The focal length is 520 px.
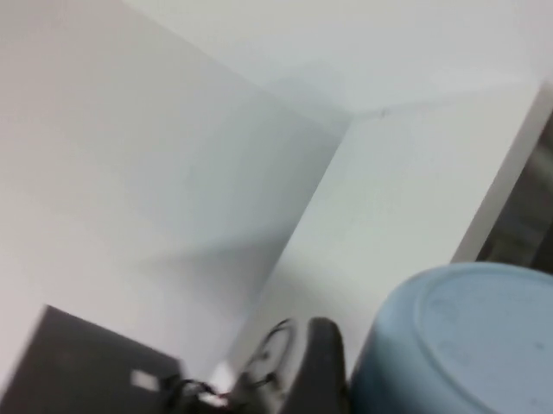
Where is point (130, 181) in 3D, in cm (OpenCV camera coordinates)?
(-33.9, -7.8, 127.7)

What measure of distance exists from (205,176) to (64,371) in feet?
1.983

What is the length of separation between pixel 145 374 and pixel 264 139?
26.23 inches

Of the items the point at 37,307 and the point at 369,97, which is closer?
the point at 369,97

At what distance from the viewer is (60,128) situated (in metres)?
1.212

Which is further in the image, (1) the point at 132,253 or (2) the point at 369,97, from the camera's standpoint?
(1) the point at 132,253

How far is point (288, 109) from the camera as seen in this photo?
4.558 ft

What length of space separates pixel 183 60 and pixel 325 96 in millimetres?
378

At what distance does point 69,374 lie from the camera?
0.888 metres

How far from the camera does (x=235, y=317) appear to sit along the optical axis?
140.8cm

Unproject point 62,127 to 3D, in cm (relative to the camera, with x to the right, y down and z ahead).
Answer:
(-47.8, -20.0, 121.3)

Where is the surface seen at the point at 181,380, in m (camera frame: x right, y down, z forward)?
(-0.170, 0.324, 1.012)

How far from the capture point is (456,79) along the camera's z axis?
2.545 feet

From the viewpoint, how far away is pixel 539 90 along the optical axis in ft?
2.224

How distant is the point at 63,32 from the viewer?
3.911 feet

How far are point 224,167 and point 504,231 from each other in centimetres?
78.9

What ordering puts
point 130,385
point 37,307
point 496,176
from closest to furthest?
1. point 496,176
2. point 130,385
3. point 37,307

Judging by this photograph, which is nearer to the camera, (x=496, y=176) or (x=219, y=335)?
(x=496, y=176)

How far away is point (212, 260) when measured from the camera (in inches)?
53.96

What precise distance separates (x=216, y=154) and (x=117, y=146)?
24.4 centimetres

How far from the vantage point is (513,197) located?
2.350 feet

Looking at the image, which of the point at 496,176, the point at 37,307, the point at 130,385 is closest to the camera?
the point at 496,176

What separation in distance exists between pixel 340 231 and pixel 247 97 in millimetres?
513
